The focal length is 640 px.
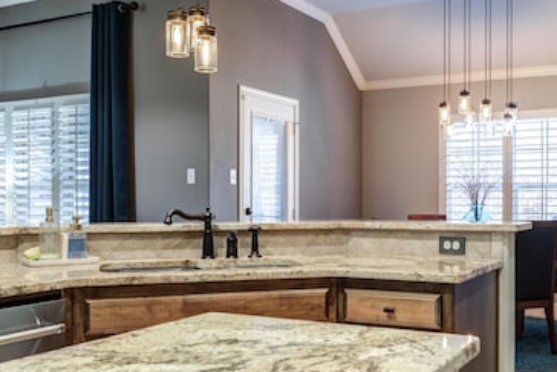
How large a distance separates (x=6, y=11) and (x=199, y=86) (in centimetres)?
231

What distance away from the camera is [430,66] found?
21.5ft

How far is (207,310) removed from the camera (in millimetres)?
2448

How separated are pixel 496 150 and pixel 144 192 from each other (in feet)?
11.5

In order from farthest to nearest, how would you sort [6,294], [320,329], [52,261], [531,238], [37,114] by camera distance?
1. [37,114]
2. [531,238]
3. [52,261]
4. [6,294]
5. [320,329]

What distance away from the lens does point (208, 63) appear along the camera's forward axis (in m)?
2.70

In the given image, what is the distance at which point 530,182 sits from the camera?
615 centimetres

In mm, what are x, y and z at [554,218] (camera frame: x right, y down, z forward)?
(2673, 309, 5964)

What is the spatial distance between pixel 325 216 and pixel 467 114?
193 centimetres

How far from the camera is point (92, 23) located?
5.23 metres

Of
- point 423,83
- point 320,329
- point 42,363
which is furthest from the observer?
point 423,83

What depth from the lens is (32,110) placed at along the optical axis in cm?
574

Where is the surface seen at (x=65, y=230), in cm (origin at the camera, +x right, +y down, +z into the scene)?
(-87, 19, 275)

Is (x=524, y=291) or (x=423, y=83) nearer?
(x=524, y=291)

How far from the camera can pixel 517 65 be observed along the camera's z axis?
20.3 ft

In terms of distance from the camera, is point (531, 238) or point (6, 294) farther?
point (531, 238)

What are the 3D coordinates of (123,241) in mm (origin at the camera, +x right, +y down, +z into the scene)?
(-688, 248, 2943)

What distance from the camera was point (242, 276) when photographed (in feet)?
8.08

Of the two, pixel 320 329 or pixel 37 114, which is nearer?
pixel 320 329

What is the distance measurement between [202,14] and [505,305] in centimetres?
175

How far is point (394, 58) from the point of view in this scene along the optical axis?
21.5 feet

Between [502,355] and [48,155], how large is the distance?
168 inches

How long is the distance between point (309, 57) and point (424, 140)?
1652 mm
